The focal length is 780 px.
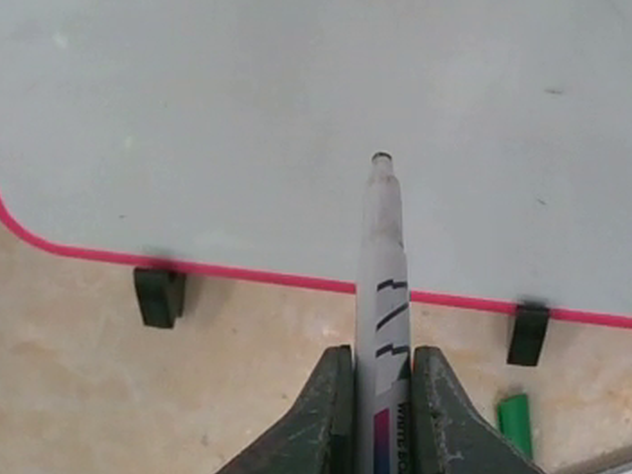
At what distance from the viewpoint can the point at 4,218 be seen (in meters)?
0.330

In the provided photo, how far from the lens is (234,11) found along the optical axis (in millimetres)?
241

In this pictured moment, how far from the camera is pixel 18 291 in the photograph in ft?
1.196

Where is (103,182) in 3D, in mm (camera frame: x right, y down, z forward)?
(-79, -20, 305)

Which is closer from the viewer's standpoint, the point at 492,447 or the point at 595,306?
the point at 492,447

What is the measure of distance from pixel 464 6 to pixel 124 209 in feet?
0.517

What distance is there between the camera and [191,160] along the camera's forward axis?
287mm

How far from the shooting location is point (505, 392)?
326 millimetres

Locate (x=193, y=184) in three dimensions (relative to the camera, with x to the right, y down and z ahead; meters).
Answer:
(-0.044, -0.019, 0.296)

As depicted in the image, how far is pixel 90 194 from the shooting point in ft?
1.022

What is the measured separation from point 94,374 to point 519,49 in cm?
23.6

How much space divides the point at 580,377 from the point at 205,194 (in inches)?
6.82

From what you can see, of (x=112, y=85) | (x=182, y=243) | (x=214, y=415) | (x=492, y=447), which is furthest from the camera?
(x=214, y=415)

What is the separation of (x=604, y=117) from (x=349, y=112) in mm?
82

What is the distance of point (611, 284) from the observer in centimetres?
28.2

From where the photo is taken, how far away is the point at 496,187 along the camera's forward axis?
0.264m

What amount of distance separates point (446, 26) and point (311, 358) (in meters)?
0.167

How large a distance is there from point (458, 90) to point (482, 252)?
0.071 meters

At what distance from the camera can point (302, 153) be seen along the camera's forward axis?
0.898 ft

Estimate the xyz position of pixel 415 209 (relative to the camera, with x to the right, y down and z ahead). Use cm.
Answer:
(3.7, -1.0, 28.0)

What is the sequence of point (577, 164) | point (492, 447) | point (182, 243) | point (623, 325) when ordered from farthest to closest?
point (182, 243) → point (623, 325) → point (577, 164) → point (492, 447)

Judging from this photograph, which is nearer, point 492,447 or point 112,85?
point 492,447

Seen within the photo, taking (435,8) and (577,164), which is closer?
(435,8)
